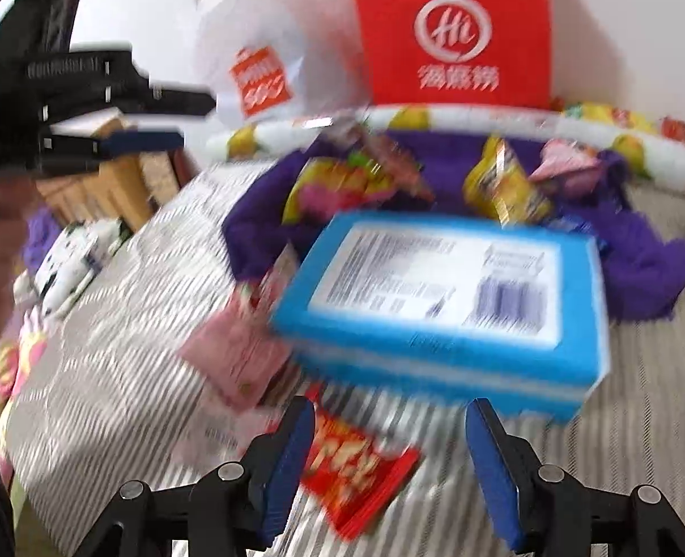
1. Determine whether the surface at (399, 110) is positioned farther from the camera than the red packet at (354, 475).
yes
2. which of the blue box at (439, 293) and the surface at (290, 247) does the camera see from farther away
The surface at (290, 247) is further.
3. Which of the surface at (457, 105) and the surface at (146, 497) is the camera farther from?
The surface at (457, 105), it's more distant.
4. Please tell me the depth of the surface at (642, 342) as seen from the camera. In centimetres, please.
It's 15.8 cm away.
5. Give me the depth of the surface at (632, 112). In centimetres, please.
That's 31.6 cm.
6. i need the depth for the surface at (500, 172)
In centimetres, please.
It's about 23.2 cm away.
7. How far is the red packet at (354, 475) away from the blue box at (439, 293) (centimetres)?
About 9.0 cm, straight-line.
